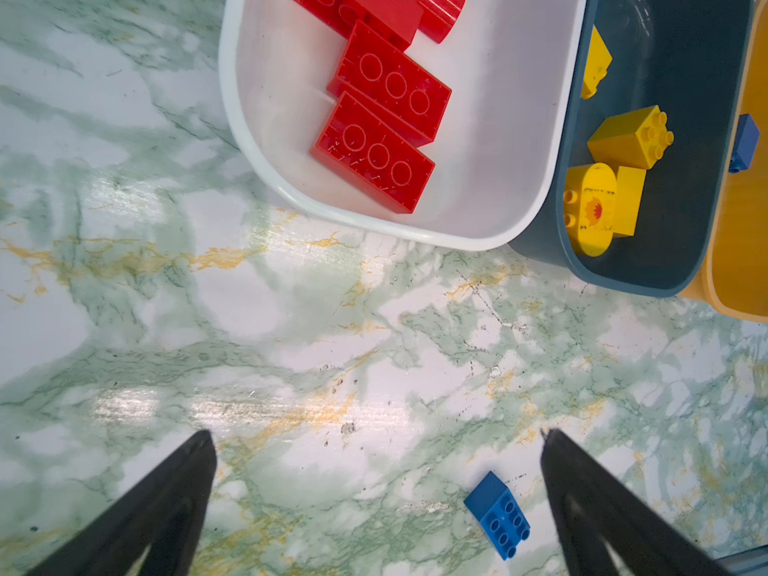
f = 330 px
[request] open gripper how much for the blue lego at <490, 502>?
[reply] ~3.1 centimeters
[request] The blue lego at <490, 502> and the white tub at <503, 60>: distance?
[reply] ~29.5 centimeters
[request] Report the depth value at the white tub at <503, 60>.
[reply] ~21.8 centimeters
